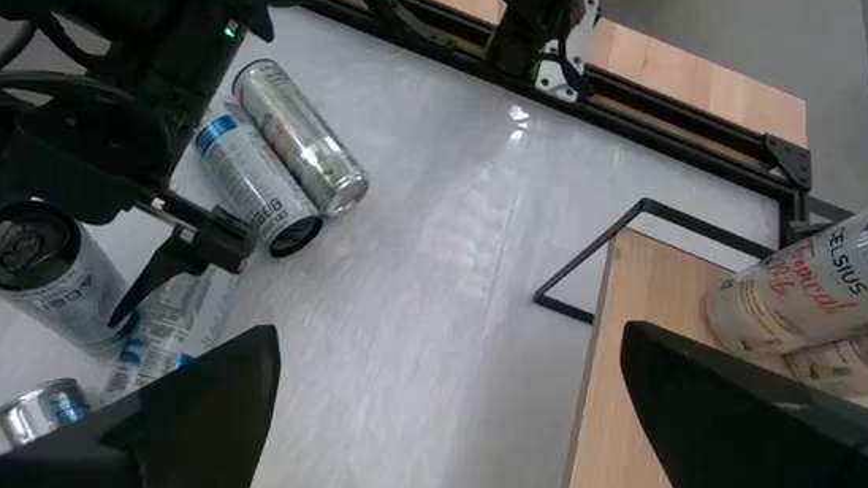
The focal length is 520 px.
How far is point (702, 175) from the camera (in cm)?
60.2
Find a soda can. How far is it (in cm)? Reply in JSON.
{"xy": [320, 163], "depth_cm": 45.0}
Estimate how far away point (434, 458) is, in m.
0.422
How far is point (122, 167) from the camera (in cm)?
24.6
